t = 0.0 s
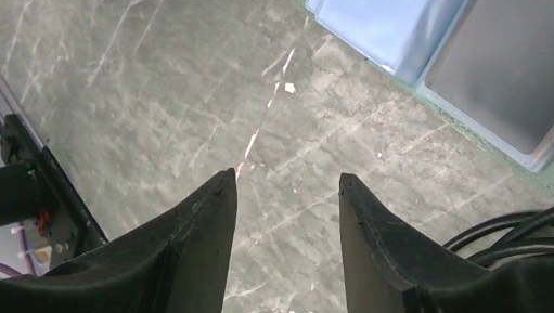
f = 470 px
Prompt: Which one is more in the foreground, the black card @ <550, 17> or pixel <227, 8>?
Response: The black card @ <550, 17>

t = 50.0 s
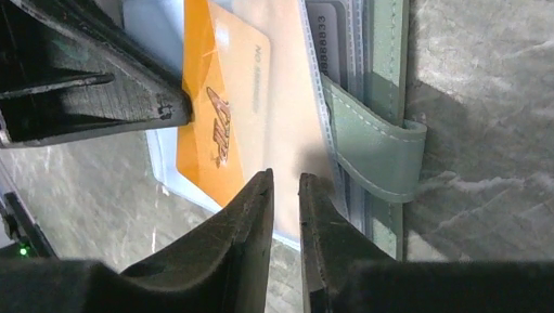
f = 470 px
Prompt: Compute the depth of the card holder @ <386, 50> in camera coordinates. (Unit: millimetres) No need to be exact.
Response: About 127 mm

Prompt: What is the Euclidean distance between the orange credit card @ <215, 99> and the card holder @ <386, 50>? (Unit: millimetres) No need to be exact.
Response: About 75 mm

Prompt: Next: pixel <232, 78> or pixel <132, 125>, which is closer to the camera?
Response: Pixel <232, 78>

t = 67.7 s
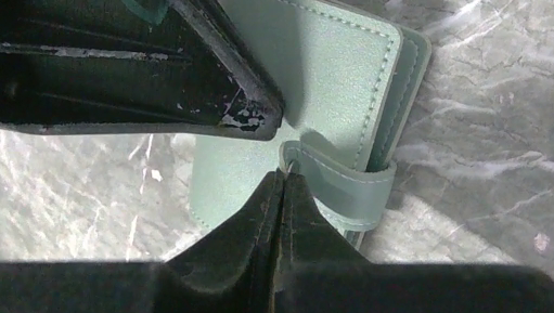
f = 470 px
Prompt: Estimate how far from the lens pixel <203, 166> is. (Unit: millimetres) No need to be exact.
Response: About 194 mm

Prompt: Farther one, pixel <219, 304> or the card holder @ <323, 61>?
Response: The card holder @ <323, 61>

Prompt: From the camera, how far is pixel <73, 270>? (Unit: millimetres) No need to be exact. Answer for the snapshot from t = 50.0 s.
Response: About 35 mm

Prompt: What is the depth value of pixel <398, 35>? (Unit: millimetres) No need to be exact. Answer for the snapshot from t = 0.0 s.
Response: About 205 mm

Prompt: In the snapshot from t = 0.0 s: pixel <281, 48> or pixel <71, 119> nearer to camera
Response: Pixel <281, 48>

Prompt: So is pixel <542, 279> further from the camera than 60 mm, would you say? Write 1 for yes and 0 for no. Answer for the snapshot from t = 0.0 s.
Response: 0

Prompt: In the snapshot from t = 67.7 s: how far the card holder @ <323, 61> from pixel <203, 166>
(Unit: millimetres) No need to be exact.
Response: About 77 mm

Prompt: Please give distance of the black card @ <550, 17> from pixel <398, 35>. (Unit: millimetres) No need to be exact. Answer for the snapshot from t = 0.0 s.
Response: About 62 mm

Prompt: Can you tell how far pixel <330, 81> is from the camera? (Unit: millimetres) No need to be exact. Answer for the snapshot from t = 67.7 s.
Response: About 140 mm

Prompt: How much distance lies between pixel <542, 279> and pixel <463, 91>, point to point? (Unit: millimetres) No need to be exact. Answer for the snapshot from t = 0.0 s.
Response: About 173 mm

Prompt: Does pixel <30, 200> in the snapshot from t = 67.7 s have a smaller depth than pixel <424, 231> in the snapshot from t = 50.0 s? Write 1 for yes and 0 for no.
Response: 0

